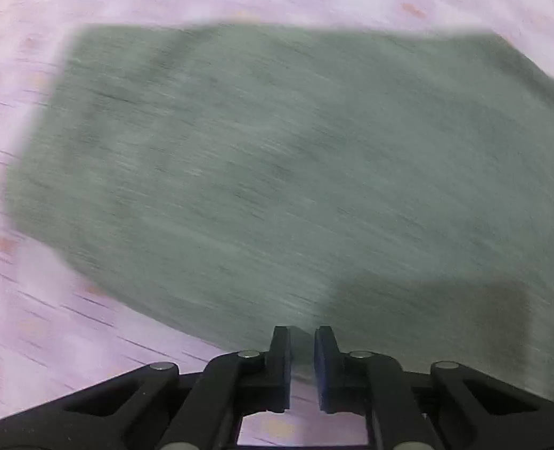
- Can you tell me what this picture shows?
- A grey-green piece of fabric lies on a pale pinkish patterned surface, with a black gripper at the bottom edge of the view.
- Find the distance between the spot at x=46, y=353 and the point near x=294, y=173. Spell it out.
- seven inches
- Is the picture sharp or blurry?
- It's rather blurry, especially away from the gripper.
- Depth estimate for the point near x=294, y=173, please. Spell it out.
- seven inches
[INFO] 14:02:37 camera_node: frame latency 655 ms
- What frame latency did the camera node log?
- 655 ms
